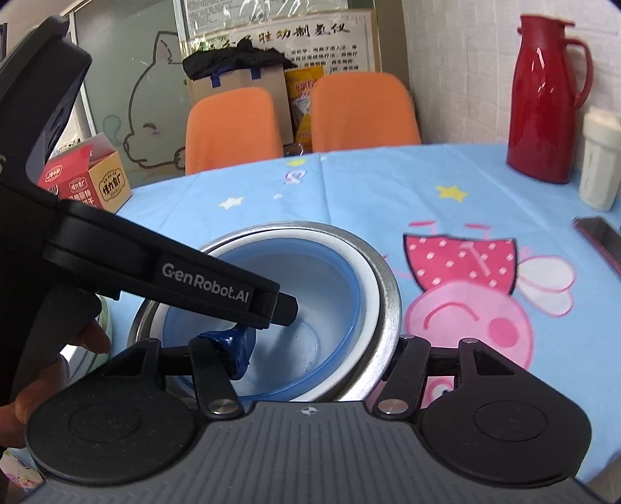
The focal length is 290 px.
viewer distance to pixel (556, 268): 0.210 m
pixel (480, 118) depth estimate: 0.677 m
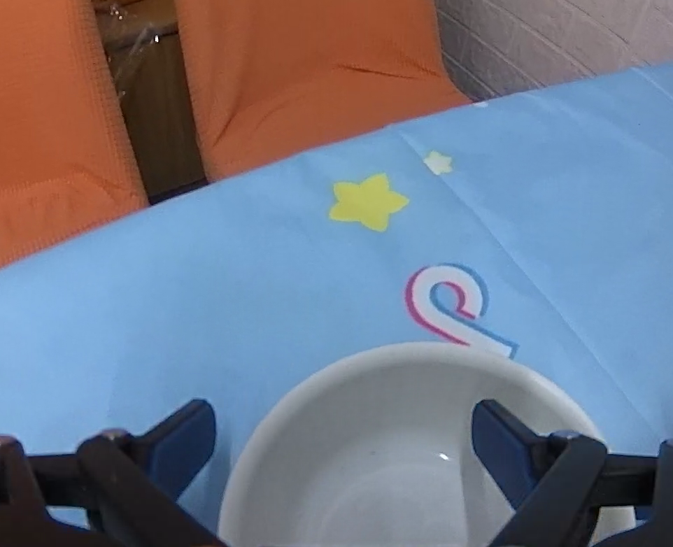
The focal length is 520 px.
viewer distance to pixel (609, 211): 0.261 m
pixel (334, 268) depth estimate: 0.225 m
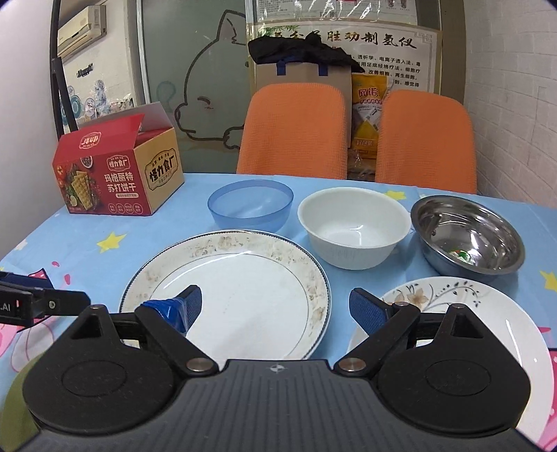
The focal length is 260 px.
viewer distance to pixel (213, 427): 0.036 m
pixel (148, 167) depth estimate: 0.347 m
